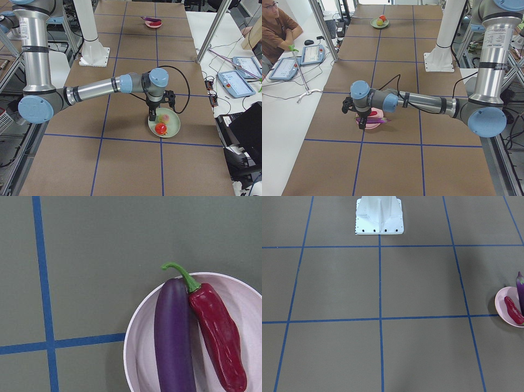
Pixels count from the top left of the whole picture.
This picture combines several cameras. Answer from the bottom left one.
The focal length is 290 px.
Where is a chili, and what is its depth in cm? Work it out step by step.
Position in the image: (219, 338)
Edge pixels: (186, 271), (245, 388)
Apparent size = √((245 − 186)² + (388 − 271)²) = 131 px
Physical size ≈ 15.6 cm
Distance = focal length × physical size / apparent size = 290 × 15.6 / 131 = 34.5 cm
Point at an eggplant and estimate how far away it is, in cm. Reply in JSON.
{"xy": [177, 366], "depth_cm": 31.4}
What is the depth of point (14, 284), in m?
0.372
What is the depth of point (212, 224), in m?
0.389
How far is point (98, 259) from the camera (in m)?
0.379
